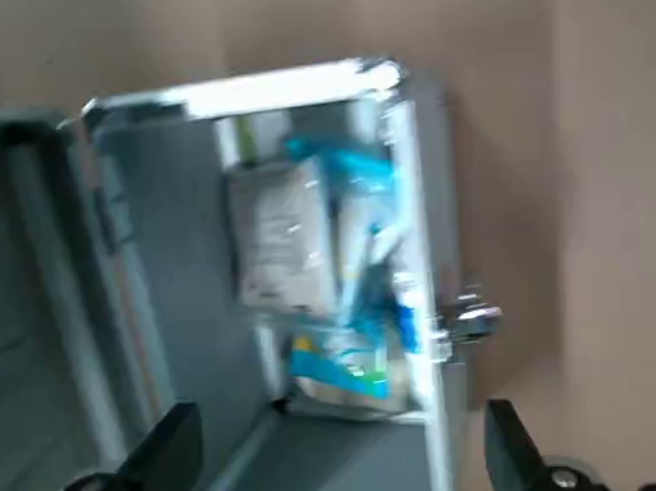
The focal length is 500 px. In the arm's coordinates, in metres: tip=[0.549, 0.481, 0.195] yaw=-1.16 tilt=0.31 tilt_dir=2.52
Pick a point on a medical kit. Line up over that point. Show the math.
Medical kit: at (418, 310)
Where the gripper would land: (438, 240)
Gap right in the image ≈ 0.009 m, after correcting for the viewing angle (in raw pixels, the point is left of the landing spot)
Gap up in the image ≈ 0.001 m
Image right, in the arm's axes = (cos(yaw), sin(yaw)) = (cos(-1.16), sin(-1.16)) = (0.399, -0.917)
Image up, in the arm's axes = (-sin(yaw), cos(yaw)) = (0.917, 0.399)
Move = gap right × image right + gap up × image up = 0.009 × (0.399, -0.917) + 0.001 × (0.917, 0.399) = (0.005, -0.008) m
Goal = tip + move = (0.549, 0.481) + (0.005, -0.008) = (0.554, 0.473) m
Distance to move = √(0.005² + (-0.008)²) = 0.009 m
Already lined up (within 0.02 m)? 0.009 < 0.02, so yes
